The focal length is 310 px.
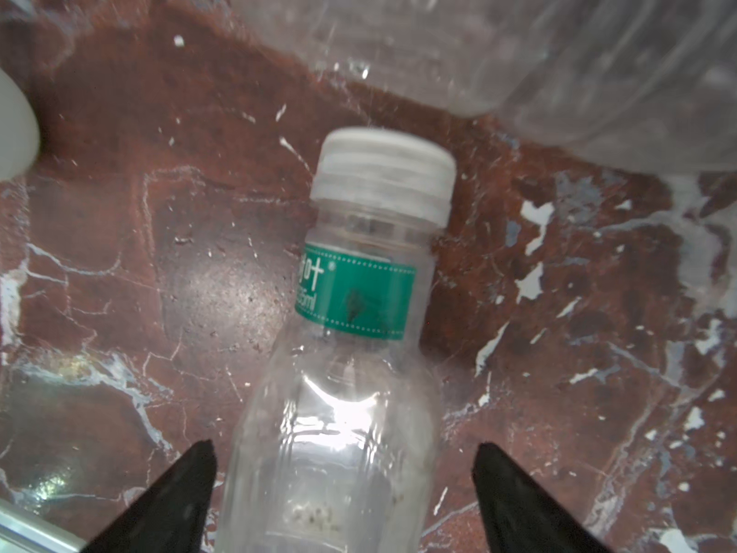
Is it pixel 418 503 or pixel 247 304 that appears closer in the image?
pixel 418 503

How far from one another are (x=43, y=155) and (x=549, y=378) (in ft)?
0.714

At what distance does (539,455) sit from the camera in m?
0.137

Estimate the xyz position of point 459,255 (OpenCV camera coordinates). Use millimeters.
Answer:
(33, -7, 119)

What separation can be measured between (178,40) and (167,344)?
0.111 metres

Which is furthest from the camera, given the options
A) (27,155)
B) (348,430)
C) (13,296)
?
(13,296)

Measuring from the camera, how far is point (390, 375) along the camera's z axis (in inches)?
3.21

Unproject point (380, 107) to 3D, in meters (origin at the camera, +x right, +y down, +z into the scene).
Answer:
(0.003, -0.055, 0.109)

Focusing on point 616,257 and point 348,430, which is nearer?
point 348,430

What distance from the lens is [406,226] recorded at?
0.270ft

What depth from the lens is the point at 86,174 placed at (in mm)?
115

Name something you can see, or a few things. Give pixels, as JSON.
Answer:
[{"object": "green band", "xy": [355, 291]}]

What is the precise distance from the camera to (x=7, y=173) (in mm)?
98

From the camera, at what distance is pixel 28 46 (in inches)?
4.14

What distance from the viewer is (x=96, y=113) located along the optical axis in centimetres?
11.0

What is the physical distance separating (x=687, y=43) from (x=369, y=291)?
12.1 cm

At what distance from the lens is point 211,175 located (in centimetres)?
11.4

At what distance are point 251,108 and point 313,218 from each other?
43 millimetres
